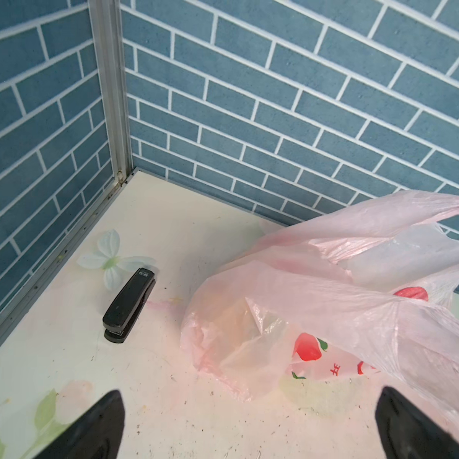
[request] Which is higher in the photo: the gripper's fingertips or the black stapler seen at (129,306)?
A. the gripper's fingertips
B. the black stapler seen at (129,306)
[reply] B.
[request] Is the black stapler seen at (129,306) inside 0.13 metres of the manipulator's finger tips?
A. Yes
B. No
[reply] B.
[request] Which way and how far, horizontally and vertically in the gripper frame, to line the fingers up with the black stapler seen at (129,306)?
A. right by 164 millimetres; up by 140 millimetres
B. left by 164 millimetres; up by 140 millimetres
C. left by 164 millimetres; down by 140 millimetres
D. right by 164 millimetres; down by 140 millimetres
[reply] C.
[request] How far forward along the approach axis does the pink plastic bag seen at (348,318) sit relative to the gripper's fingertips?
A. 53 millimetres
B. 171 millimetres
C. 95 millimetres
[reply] C.
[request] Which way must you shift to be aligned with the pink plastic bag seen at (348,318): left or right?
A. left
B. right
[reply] B.
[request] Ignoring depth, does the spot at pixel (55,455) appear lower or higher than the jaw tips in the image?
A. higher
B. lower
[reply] B.
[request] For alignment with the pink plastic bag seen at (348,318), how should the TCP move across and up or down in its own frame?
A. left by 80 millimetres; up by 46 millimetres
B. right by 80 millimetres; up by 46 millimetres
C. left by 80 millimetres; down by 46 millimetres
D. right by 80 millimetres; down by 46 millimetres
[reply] D.
